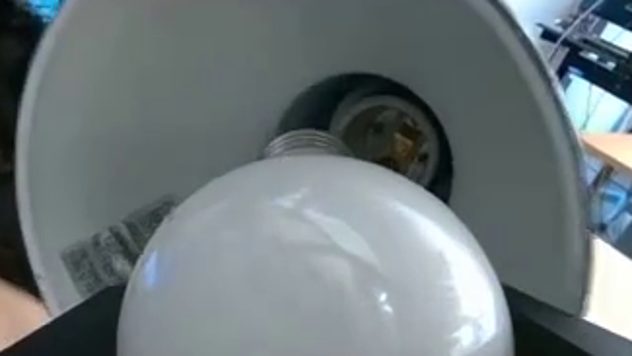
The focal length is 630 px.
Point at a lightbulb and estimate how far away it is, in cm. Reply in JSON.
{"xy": [317, 343], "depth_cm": 7.6}
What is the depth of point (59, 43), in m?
0.140
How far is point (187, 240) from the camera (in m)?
0.084
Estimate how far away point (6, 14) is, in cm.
25.0
